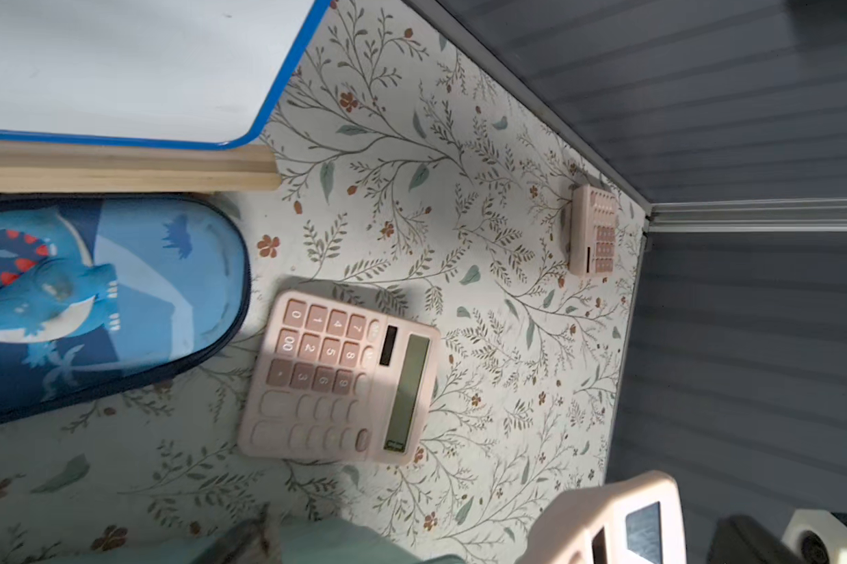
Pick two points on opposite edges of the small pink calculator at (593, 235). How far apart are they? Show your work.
Physical span: about 11.6 cm
Edges: (593, 186), (593, 276)
Span in pixels = 276 - 186 = 90 px
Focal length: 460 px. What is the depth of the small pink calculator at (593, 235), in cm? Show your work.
Depth = focal length * physical span / span in pixels = 460 * 11.6 / 90 = 59.3 cm
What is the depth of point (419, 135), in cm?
44.4
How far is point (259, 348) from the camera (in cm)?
34.7
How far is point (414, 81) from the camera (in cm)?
43.5
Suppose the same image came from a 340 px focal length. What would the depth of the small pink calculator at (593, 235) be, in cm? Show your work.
Depth = focal length * physical span / span in pixels = 340 * 11.6 / 90 = 43.8 cm
